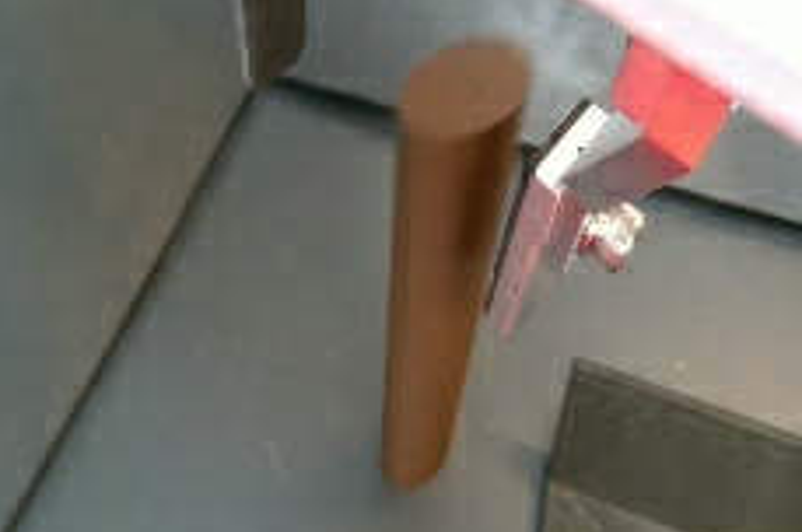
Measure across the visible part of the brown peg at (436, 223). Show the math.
True size ≈ 14.5 cm
Edges: (383, 466), (477, 39)
Size in the image = √((477 - 383)² + (466 - 39)²) = 437 px
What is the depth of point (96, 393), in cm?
26.0
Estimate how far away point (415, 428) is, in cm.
20.2
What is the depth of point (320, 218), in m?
0.308
